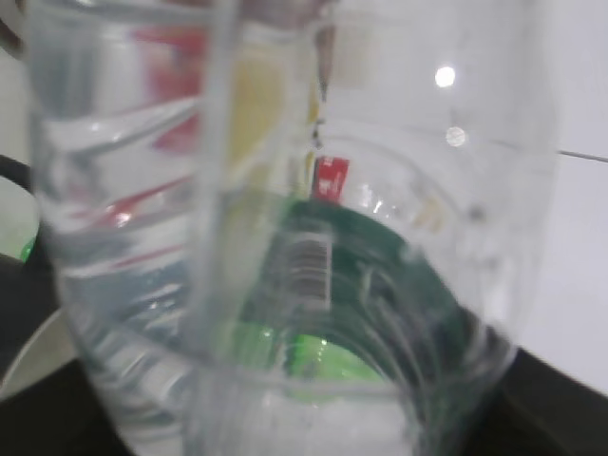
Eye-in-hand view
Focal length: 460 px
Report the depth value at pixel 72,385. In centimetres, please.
Around 7.3 cm.

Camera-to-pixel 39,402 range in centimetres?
Around 6.9 cm.

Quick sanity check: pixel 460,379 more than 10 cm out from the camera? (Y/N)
N.

